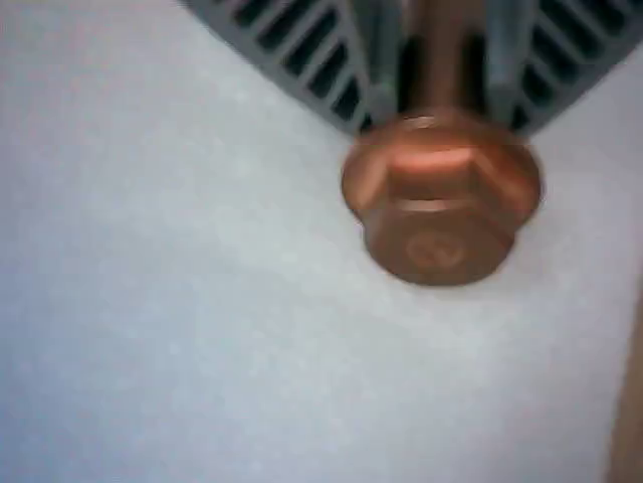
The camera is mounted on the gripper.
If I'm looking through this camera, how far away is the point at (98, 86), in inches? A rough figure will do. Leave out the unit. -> 5
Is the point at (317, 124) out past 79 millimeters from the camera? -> yes
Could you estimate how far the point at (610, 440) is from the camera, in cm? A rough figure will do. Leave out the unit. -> 14
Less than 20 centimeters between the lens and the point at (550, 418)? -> yes
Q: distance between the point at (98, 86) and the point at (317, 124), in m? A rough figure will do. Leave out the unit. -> 0.06
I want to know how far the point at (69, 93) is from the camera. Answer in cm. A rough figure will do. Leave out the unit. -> 13
